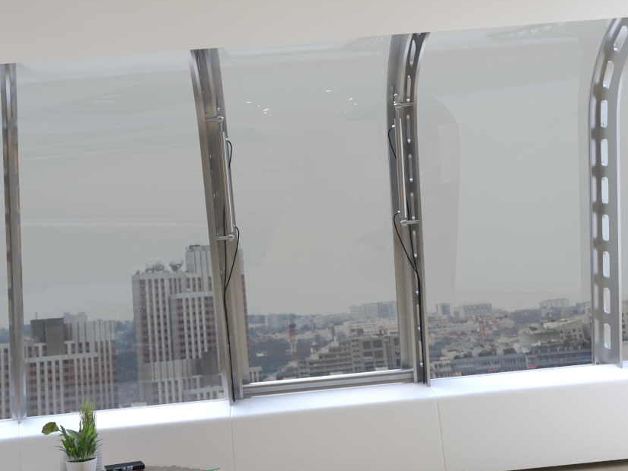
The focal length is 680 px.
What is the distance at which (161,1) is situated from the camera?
3482 mm

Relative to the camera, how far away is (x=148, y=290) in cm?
531

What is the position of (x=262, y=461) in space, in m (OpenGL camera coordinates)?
(-0.38, -1.65, -4.89)

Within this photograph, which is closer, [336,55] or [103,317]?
[336,55]

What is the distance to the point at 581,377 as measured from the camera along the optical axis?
5234 millimetres

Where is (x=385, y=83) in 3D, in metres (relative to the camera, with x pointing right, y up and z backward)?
(0.54, 1.15, -5.17)

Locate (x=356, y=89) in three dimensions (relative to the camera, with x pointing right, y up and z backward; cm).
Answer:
(32, 111, -517)

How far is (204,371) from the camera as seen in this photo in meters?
5.42

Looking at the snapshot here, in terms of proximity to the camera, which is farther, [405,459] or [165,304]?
[165,304]

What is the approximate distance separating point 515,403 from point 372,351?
1162mm

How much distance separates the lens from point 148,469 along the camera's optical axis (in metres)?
4.10

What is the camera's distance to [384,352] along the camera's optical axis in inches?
218

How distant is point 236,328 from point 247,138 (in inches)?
57.8

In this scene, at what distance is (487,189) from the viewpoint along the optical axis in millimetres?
5448

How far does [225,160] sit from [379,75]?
52.3 inches

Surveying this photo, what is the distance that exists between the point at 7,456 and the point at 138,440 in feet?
3.06

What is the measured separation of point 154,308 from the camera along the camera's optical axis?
533cm

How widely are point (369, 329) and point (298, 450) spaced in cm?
115

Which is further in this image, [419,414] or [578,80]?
[578,80]

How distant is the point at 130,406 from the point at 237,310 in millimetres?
1180

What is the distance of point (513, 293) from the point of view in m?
5.56
